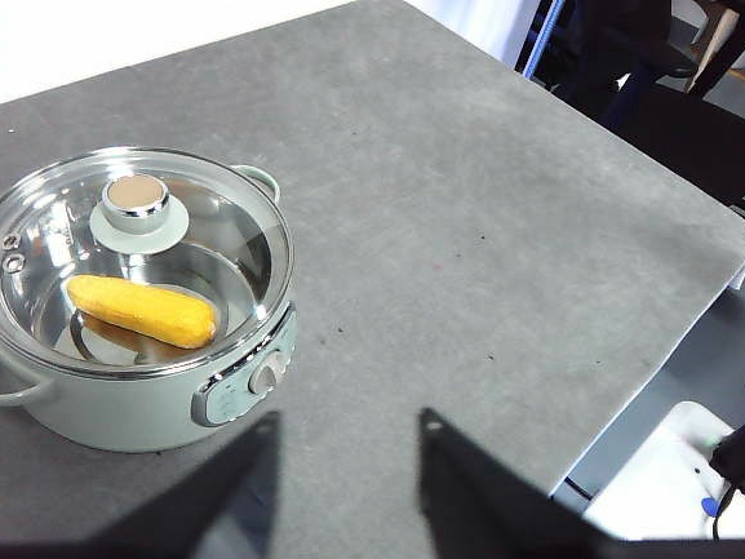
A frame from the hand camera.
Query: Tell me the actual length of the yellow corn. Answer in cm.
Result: roughly 13.6 centimeters
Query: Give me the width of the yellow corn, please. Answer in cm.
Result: roughly 4.3 centimeters
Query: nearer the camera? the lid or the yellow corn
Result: the lid
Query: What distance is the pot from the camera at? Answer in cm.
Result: roughly 40.3 centimeters
